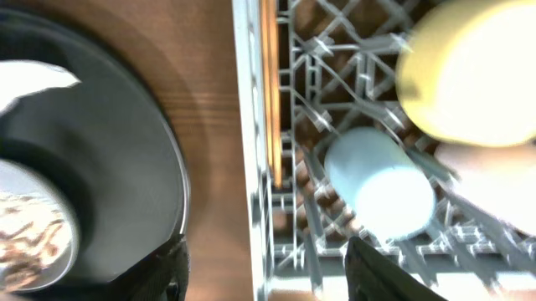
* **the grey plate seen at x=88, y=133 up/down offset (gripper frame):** down 1.5 inches
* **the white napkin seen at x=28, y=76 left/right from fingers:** left 9.5 inches
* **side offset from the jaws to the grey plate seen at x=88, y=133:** left 7.9 inches
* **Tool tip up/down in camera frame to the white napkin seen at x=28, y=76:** up
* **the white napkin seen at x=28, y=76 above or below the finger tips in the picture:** above
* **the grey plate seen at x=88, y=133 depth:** 12.0 inches
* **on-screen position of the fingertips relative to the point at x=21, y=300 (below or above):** above
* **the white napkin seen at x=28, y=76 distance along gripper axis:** 8.1 inches
